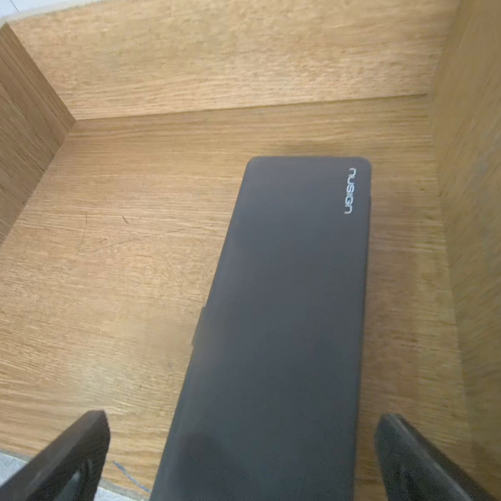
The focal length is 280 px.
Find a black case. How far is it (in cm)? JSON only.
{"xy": [262, 435], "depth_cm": 10.4}
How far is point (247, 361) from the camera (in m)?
0.117
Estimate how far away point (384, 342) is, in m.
0.129
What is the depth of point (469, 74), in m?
0.133
